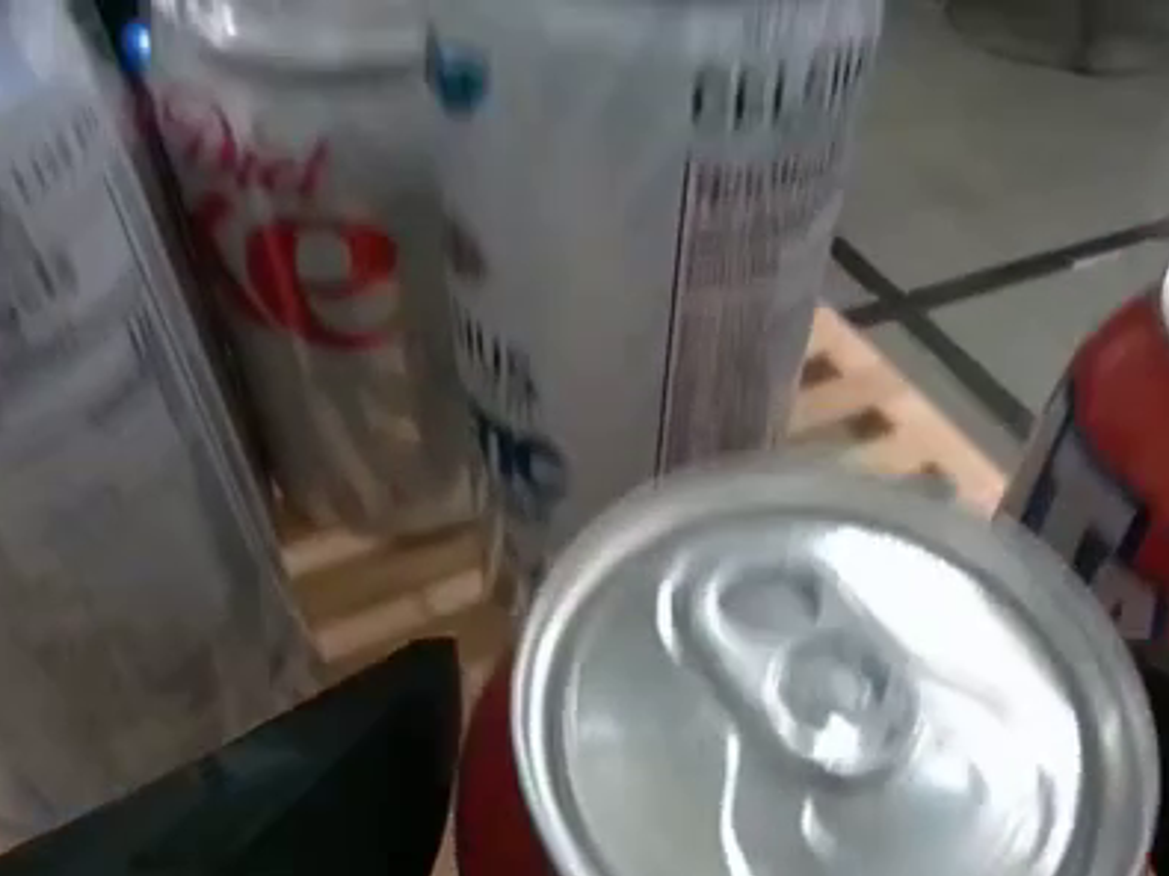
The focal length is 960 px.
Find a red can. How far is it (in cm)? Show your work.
Pixel: (830, 711)
Edge pixels: (466, 759), (1158, 759)
Apparent span = 1158 - 466 = 692 px
Actual span: about 5.7 cm
Depth = focal length * actual span / apparent span = 960 * 5.7 / 692 = 7.9 cm
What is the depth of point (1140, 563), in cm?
12.5
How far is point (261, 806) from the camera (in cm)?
6.7
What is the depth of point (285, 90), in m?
0.15
